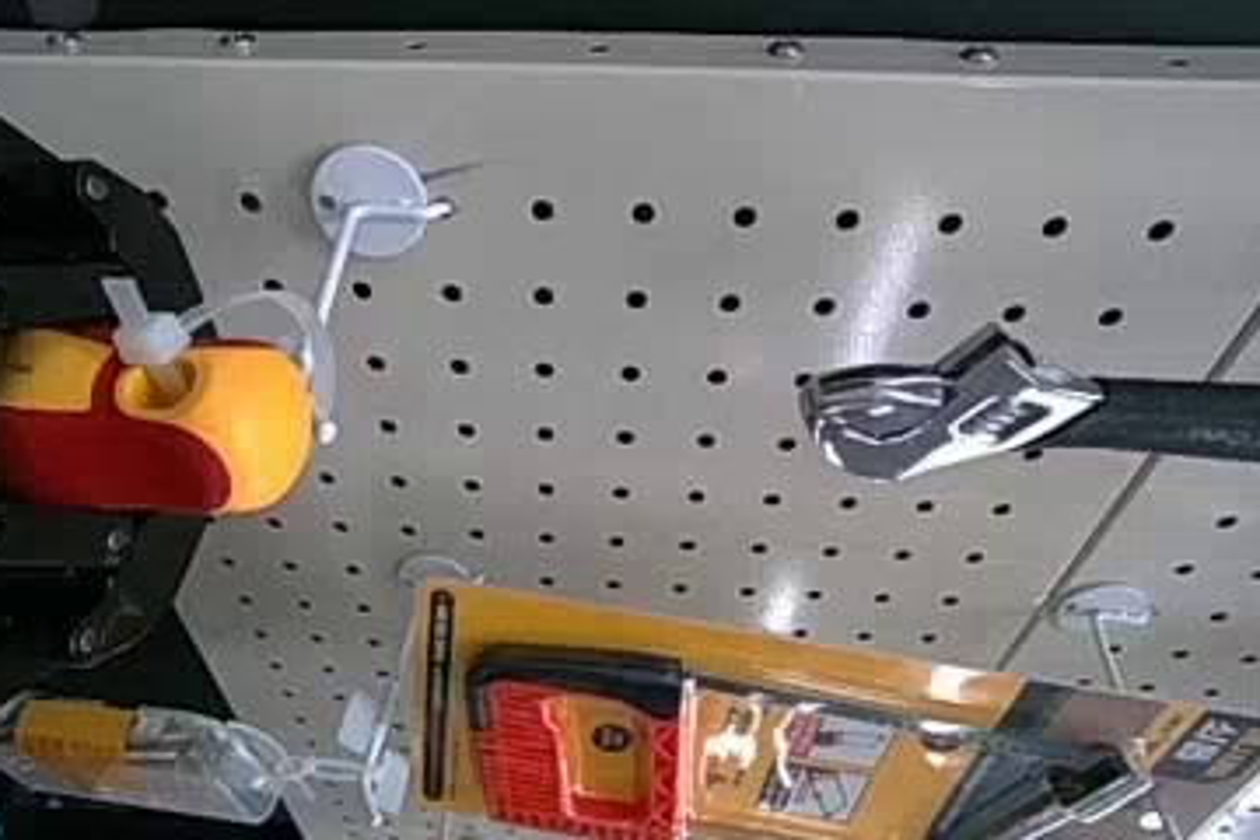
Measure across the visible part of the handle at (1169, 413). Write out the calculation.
Real span: about 1.4 cm
Edge pixels: (1167, 452), (1171, 382)
Span in pixels = sqrt((1171 - 1167)^2 + (452 - 382)^2) = 70 px
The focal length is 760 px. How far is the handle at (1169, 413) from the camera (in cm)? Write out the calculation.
Distance from the camera = focal length * real span / span in pixels = 760 * 1.4 / 70 = 15.2 cm
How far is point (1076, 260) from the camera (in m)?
0.22
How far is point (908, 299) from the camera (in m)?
0.23
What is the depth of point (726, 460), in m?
0.28
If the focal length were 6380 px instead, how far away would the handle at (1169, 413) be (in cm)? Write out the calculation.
Distance from the camera = focal length * real span / span in pixels = 6380 * 1.4 / 70 = 127.6 cm
